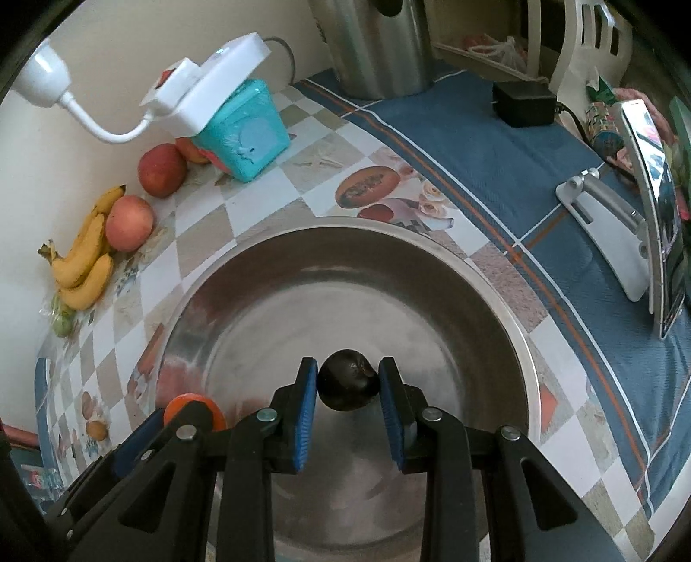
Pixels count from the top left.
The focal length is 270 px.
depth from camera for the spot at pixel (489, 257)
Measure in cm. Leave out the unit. 14.7
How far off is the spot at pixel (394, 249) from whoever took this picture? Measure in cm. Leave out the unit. 13.7
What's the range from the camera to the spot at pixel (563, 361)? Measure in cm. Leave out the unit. 11.2
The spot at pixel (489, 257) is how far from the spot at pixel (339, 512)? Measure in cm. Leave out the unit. 18.0
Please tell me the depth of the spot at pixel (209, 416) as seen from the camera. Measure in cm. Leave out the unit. 11.5
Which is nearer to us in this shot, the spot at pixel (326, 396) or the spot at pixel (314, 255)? spot at pixel (326, 396)
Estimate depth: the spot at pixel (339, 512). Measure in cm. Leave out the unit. 11.7
